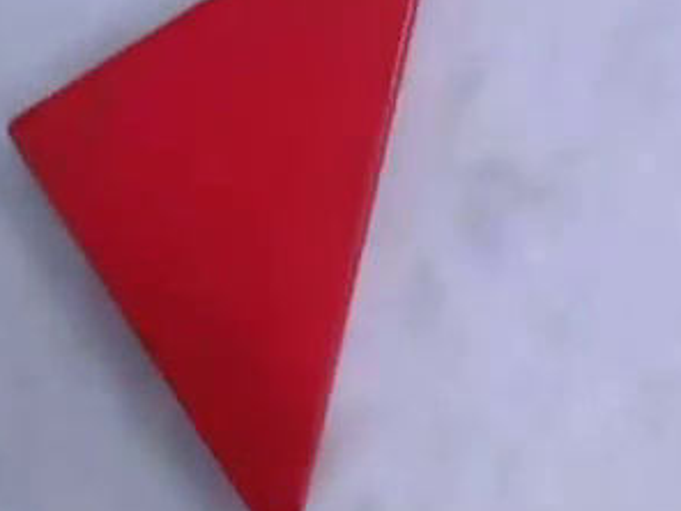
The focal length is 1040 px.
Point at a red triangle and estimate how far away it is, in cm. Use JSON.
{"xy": [235, 187], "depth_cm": 13.8}
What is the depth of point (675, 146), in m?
0.141
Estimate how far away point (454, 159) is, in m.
0.142
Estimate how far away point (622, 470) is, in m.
0.143
